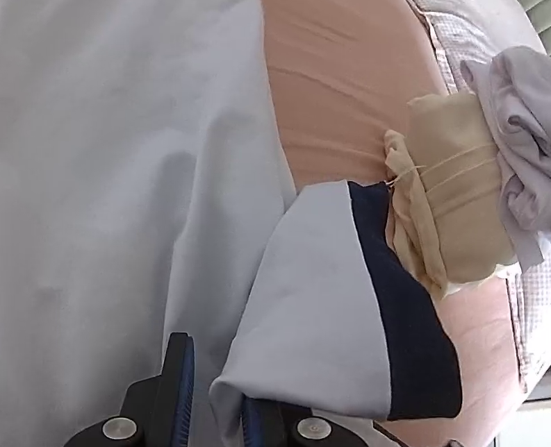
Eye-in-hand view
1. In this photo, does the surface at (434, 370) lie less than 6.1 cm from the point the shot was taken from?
No.
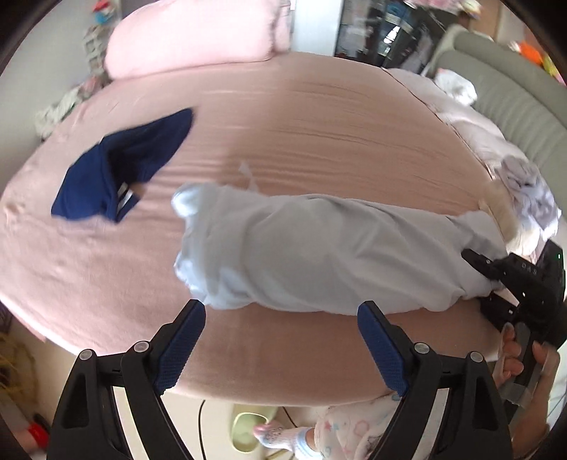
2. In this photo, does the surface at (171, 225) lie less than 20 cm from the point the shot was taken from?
No.
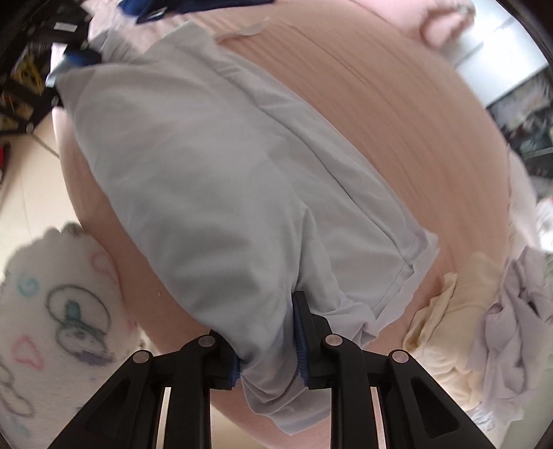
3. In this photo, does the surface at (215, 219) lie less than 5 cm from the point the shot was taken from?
No.
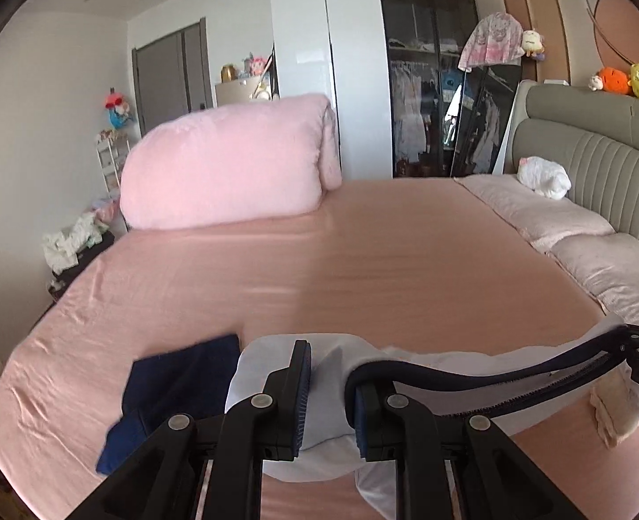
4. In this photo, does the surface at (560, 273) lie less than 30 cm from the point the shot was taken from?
No.
